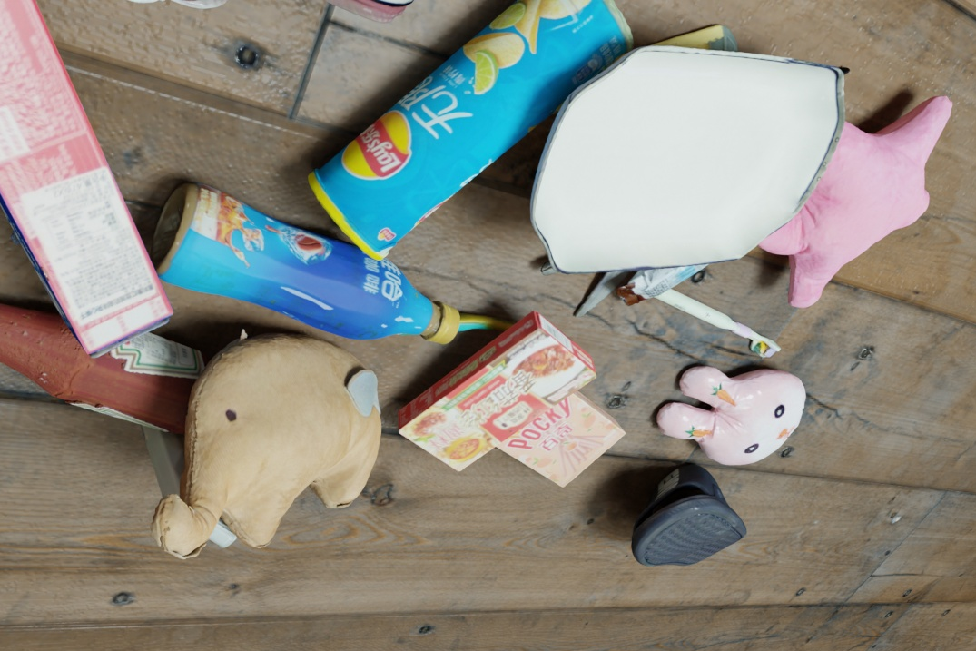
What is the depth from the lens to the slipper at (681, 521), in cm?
91.1
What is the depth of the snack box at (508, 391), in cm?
67.4
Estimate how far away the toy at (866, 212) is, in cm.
68.9
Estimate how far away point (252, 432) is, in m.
0.515
